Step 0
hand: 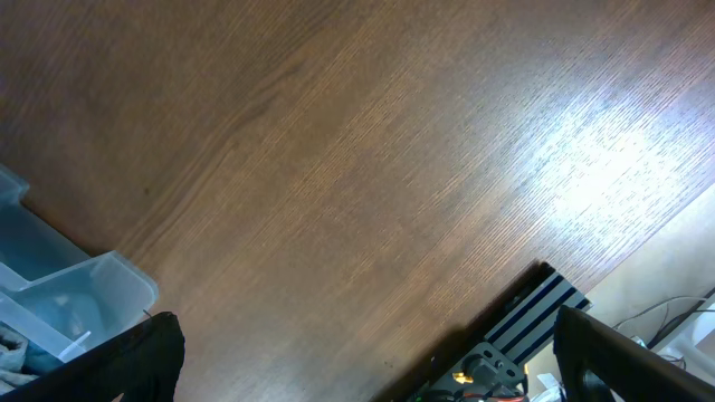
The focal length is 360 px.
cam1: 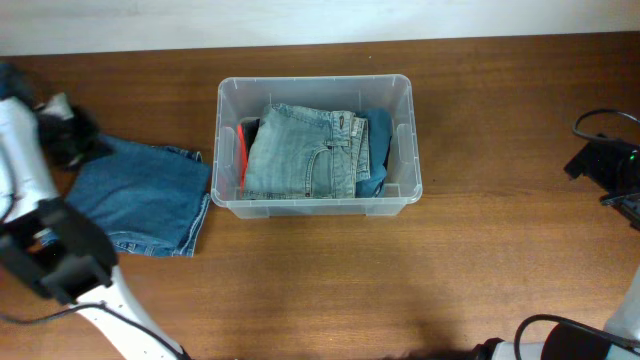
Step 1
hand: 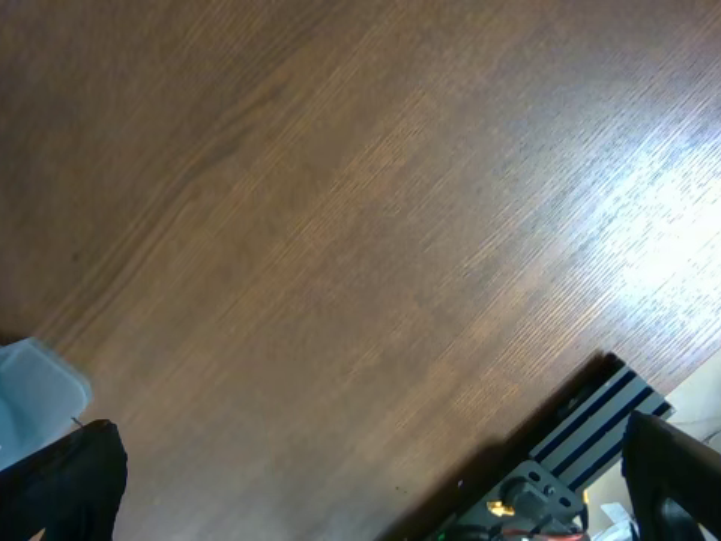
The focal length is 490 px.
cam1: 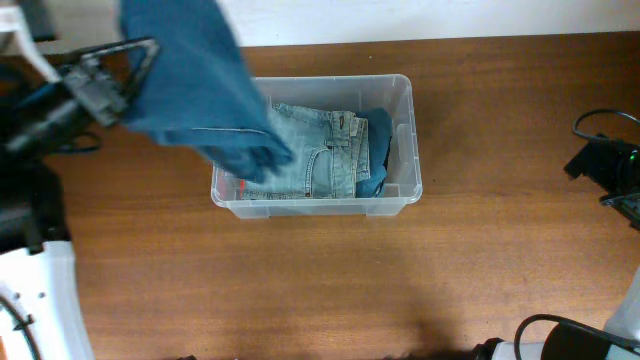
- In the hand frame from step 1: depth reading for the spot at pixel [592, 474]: 379 millimeters
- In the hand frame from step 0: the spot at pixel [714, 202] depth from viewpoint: 396 millimeters
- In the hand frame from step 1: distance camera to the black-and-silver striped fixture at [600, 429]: 380 millimeters
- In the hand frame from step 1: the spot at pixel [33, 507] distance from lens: 70 millimeters
